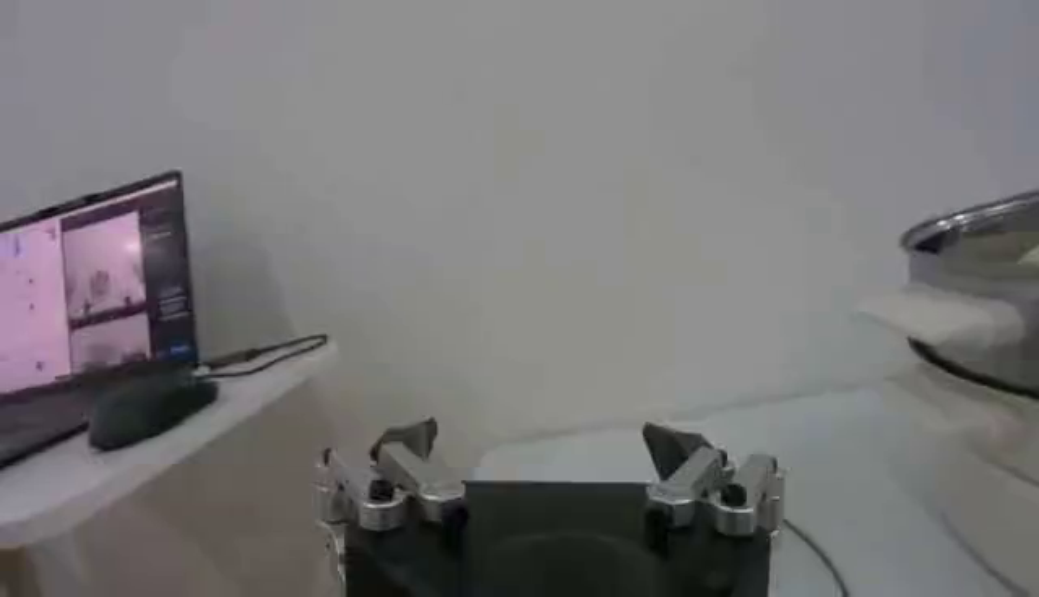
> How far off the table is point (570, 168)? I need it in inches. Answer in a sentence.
It's 13.5 in up.
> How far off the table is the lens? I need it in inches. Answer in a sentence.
The camera is at 12.7 in.
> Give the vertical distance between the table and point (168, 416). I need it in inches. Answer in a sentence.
Its height is 9.1 in.
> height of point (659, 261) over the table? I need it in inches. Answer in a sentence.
It's 8.0 in up.
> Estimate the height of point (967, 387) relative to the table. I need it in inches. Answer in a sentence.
It's 5.7 in up.
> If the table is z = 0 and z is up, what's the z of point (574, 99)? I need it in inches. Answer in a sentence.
It's 16.6 in up.
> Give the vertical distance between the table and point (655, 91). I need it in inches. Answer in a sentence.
It's 15.8 in up.
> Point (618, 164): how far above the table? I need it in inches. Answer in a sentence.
It's 13.0 in up.
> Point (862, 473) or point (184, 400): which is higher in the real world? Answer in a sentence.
Point (184, 400) is higher.
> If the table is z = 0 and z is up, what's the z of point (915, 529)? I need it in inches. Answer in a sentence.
Its height is 0.0 in.
